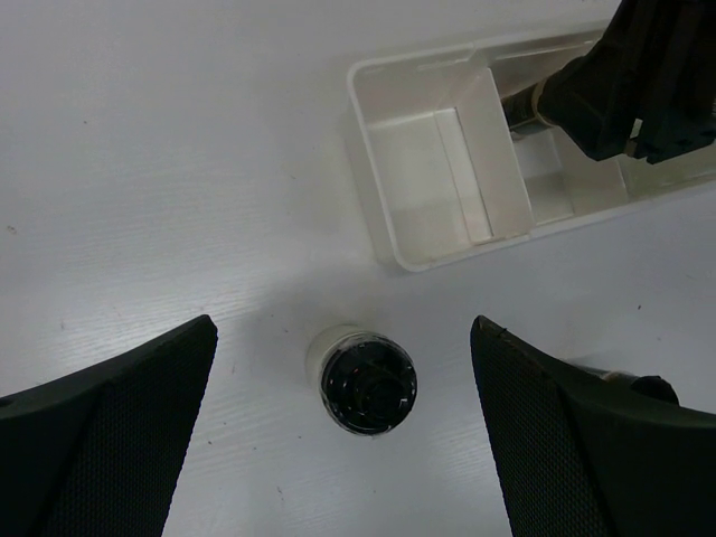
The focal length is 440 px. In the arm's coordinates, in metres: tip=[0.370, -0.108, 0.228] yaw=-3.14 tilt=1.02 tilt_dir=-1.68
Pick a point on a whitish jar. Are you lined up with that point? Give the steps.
Whitish jar: at (364, 382)
Going straight down, the gripper lands at: (301, 326)
Gap right in the image ≈ 0.028 m
Gap up in the image ≈ -0.031 m
Image right, in the arm's axes = (cos(yaw), sin(yaw)) = (cos(-3.14), sin(-3.14)) = (-1.000, -0.002)
Image up, in the arm's axes = (-sin(yaw), cos(yaw)) = (0.002, -1.000)
Move = gap right × image right + gap up × image up = 0.028 × (-1.000, -0.002) + (-0.031) × (0.002, -1.000) = (-0.028, 0.031) m
Target = tip + move = (0.370, -0.108) + (-0.028, 0.031) = (0.342, -0.077) m
Distance to move = √((-0.028)² + 0.031²) = 0.042 m
Lined up (within 0.02 m)? 0.042 ≥ 0.02, so no
